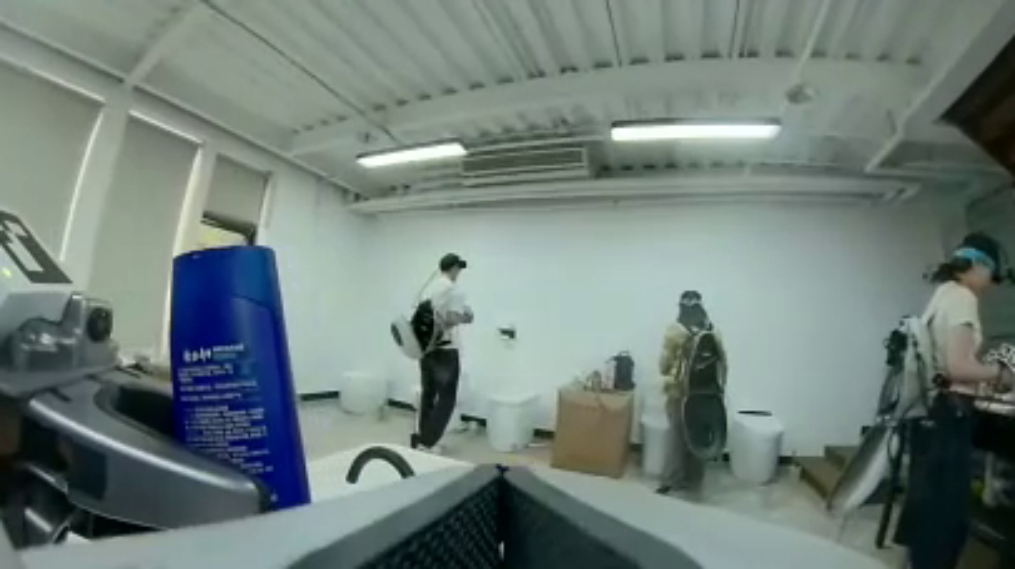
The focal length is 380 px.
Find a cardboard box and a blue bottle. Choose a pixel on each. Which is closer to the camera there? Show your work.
Cardboard box: at (595, 422), depth ≈ 280.3 cm
Blue bottle: at (226, 319), depth ≈ 13.7 cm
Compare the depths: 13.7 < 280.3
Answer: blue bottle
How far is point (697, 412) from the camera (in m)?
2.357
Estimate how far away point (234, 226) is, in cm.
345.6
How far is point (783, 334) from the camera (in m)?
3.012
